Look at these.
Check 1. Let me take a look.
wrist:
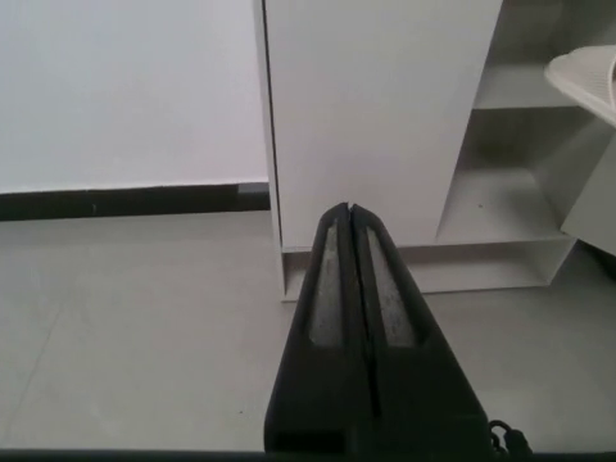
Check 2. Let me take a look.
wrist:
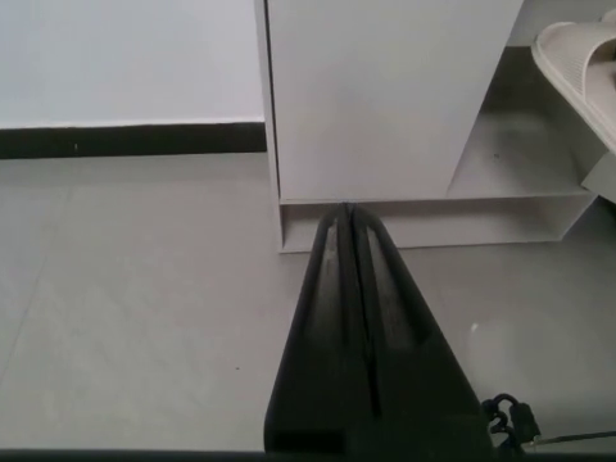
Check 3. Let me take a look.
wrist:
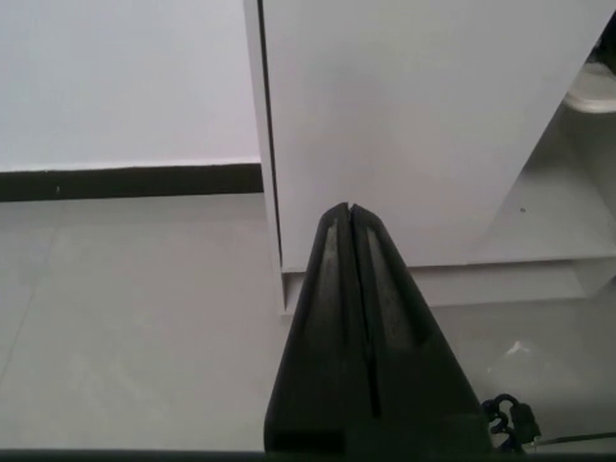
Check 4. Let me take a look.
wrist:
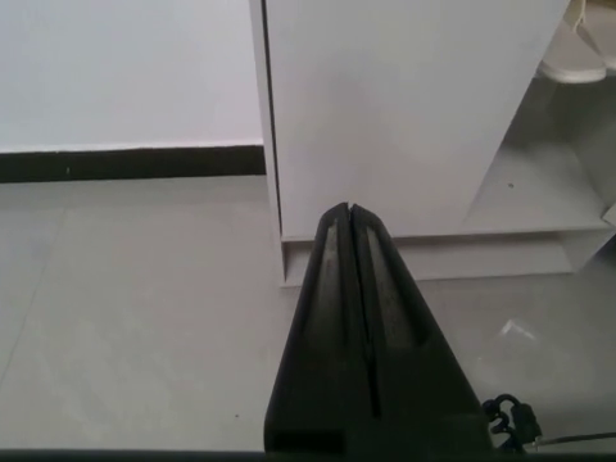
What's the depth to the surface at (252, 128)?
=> Roughly 65.8 centimeters.
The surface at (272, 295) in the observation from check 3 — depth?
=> It's about 59.1 centimeters away.
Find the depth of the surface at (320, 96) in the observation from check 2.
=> 42.3 centimeters from the camera.
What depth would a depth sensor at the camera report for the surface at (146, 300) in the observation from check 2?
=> Somewhere near 59.1 centimeters.
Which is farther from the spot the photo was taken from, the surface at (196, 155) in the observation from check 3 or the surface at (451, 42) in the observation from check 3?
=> The surface at (196, 155) in the observation from check 3, I'd say.
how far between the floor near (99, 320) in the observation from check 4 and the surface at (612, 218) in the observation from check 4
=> Just about 68.2 centimeters.
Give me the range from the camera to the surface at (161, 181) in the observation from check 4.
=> About 71.1 centimeters.
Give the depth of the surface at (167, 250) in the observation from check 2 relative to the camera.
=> 63.9 centimeters or so.
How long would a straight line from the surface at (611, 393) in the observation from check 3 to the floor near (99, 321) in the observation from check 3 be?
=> I'd say 68.2 centimeters.
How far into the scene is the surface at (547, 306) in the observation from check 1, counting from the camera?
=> The depth is 68.2 centimeters.
